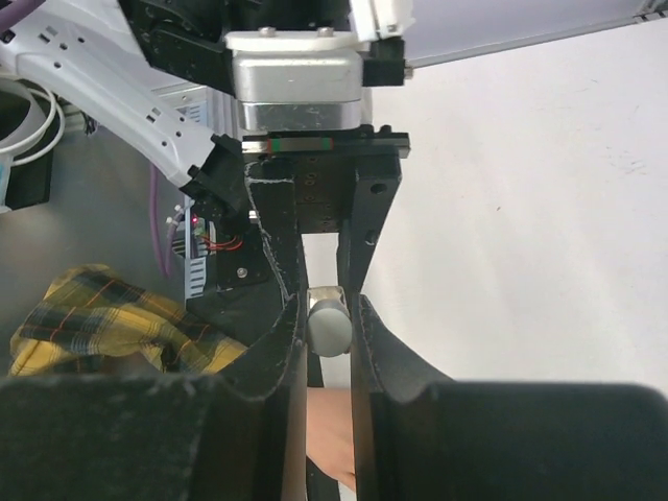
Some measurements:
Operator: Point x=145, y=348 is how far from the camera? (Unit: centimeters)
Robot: 43.6 cm
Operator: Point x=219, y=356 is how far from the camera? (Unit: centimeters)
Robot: 44.4 cm
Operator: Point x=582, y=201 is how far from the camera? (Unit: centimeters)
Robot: 55.0 cm
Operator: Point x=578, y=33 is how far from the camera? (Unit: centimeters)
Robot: 71.1 cm
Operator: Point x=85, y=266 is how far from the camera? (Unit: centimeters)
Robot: 51.5 cm
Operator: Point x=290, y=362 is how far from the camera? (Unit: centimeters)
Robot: 8.6 cm
